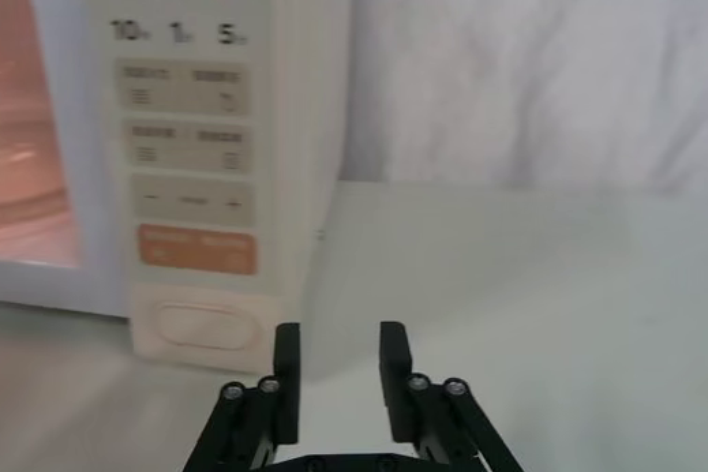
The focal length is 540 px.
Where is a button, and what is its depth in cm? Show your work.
Pixel: (165, 198)
Edges: (132, 195), (253, 206)
Size in pixels = √((253 − 132)² + (206 − 195)²) = 121 px
Physical size ≈ 5.7 cm
Distance = focal length × physical size ÷ size in pixels = 540 × 5.7 ÷ 121 = 25.4 cm
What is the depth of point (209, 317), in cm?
27.1
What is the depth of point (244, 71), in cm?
21.7
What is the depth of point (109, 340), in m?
0.314
